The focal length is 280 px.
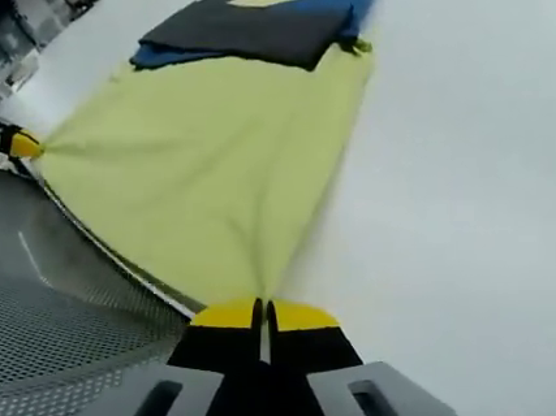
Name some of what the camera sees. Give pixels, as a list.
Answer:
- white table (503,167)
- grey mesh chair (21,349)

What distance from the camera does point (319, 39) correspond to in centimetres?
22.5

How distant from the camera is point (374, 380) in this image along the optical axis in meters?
0.06

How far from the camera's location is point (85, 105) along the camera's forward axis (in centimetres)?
30.8

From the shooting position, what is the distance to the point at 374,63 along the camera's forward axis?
207 mm

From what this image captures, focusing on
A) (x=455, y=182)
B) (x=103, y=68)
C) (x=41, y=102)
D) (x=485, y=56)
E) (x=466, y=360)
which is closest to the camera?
(x=466, y=360)

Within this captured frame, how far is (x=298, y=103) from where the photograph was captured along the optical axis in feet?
0.67

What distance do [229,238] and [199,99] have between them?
151mm

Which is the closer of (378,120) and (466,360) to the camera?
(466,360)

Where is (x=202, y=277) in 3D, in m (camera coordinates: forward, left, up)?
(0.154, 0.043, -0.041)

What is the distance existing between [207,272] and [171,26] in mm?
367

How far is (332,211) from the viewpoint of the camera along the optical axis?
0.16 metres

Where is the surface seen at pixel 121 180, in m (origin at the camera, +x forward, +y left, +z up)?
(0.212, 0.136, 0.022)

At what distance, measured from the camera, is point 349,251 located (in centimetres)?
15.0

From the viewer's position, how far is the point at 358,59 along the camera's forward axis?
0.21 m

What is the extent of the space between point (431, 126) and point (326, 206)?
96mm

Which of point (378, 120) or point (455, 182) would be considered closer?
point (455, 182)

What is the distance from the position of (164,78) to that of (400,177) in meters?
0.27
